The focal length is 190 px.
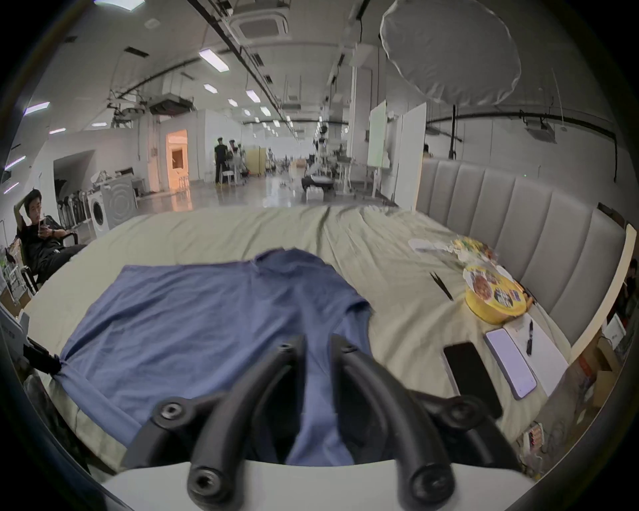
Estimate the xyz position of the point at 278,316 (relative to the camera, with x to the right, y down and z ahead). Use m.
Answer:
(-0.069, 0.102, 0.300)

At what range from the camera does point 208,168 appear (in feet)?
18.548

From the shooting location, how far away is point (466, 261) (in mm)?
452

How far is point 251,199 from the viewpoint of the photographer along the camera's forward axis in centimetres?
358.2

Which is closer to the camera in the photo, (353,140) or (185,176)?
(353,140)

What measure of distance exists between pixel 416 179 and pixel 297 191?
8.866 ft

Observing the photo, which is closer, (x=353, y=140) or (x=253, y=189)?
(x=253, y=189)

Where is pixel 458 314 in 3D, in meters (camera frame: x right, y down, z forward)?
(0.296, 0.125, 0.320)

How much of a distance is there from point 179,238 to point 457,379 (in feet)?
2.840

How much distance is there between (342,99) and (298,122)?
1.944m

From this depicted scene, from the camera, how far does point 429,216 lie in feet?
2.995

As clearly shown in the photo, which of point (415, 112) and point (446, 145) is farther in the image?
point (446, 145)

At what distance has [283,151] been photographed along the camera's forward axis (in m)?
6.702

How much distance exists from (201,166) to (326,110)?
520.7cm

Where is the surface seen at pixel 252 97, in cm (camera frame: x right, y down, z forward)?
(-260.0, -609.9, 529.9)

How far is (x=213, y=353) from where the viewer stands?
22.8 centimetres

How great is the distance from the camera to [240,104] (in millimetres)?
5527

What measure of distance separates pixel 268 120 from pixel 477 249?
26.969ft

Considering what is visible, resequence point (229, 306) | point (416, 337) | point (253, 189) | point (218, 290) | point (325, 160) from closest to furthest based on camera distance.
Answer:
1. point (416, 337)
2. point (229, 306)
3. point (218, 290)
4. point (325, 160)
5. point (253, 189)

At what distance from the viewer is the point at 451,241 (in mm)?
636

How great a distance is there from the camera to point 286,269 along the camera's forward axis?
1.307 feet

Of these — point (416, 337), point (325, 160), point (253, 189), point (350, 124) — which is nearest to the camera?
point (416, 337)

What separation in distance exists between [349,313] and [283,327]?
0.116 meters
